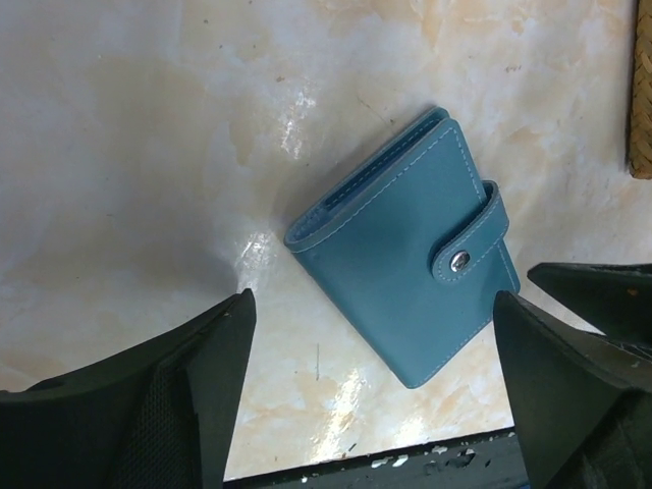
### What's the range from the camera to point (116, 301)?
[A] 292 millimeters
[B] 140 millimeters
[B] 140 millimeters

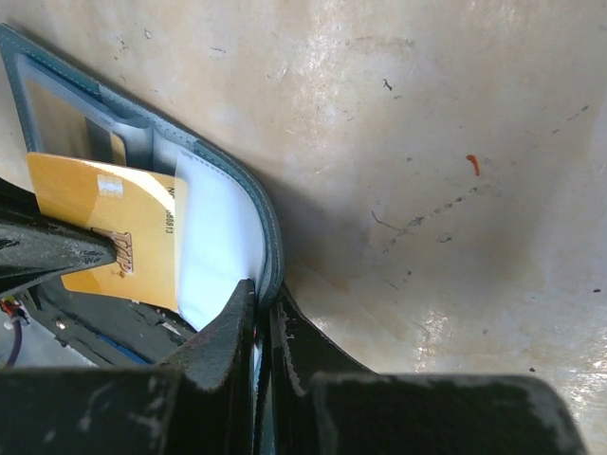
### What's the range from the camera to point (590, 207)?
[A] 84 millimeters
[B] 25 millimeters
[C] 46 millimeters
[A] 84 millimeters

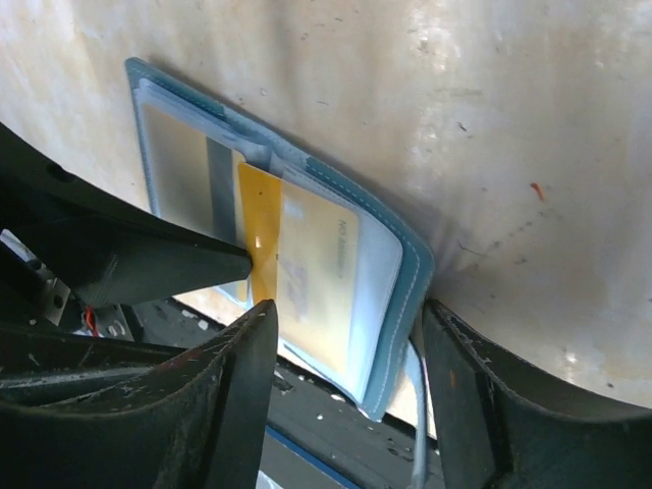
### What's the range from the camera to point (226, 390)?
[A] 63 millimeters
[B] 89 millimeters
[B] 89 millimeters

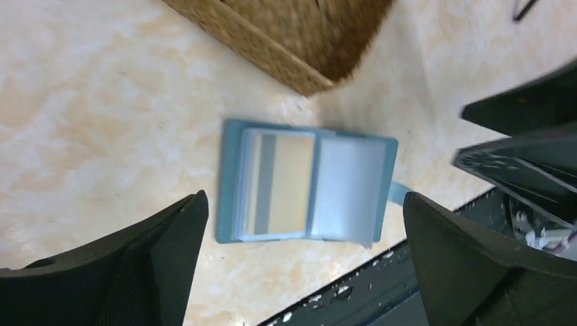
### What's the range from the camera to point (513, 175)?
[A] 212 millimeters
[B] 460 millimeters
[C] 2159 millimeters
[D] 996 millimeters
[A] 212 millimeters

